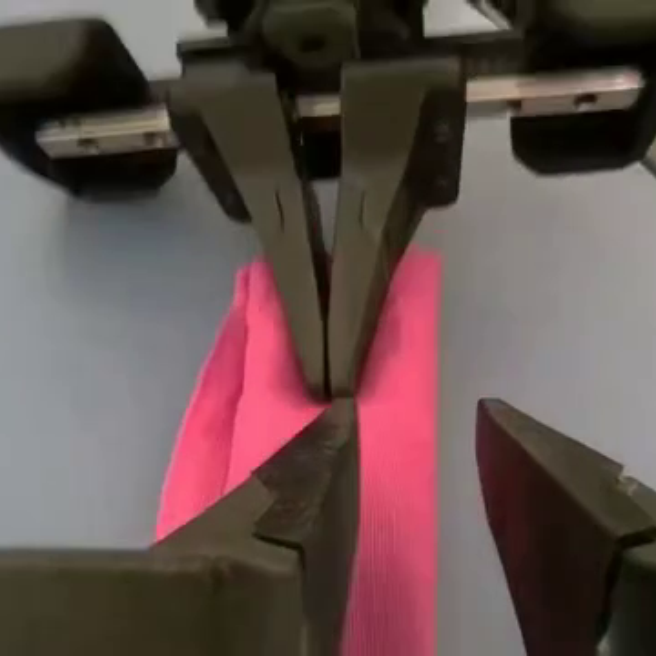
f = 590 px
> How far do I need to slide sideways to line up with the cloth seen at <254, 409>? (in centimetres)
3 centimetres left
